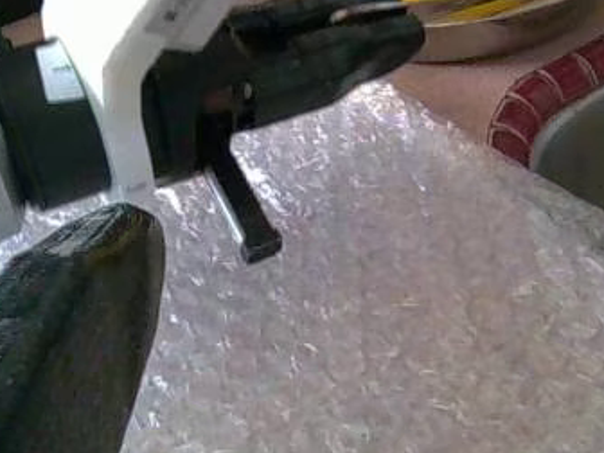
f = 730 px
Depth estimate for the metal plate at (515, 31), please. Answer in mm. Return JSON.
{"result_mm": 304}
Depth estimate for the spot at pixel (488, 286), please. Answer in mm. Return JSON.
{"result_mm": 190}
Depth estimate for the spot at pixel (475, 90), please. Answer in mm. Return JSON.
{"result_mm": 295}
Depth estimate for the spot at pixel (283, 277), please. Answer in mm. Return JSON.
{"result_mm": 215}
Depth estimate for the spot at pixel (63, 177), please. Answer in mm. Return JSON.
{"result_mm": 185}
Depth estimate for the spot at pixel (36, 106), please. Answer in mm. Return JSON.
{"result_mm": 178}
